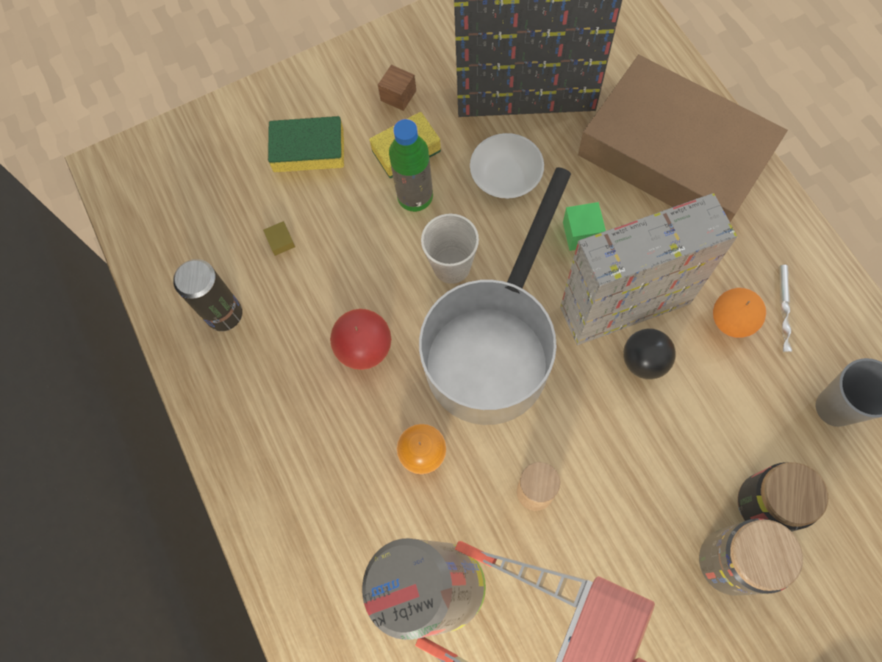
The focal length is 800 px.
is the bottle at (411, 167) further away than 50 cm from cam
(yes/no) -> yes
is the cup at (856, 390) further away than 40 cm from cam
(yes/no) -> yes
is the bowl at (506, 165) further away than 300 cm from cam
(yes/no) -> no
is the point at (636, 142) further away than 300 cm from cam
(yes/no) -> no
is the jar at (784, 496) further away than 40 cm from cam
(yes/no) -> yes
